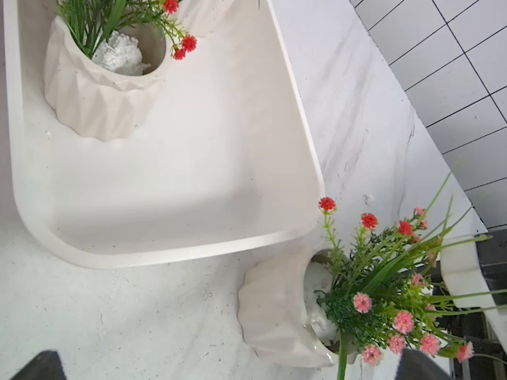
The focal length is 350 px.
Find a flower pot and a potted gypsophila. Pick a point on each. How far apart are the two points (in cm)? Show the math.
Flower pot: pixel (101, 103), depth ≈ 25.4 cm
Potted gypsophila: pixel (101, 51), depth ≈ 25.5 cm
Offset across the image ≈ 3.6 cm
Depth offset = 25.5 − 25.4 = 0.1 cm
Straight-line distance = √(offset across the image² + depth offset²) = √(3.6² + 0.1²) = 3.6 cm
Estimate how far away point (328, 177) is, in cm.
44.4
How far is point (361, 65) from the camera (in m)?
0.592
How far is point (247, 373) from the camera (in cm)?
30.0
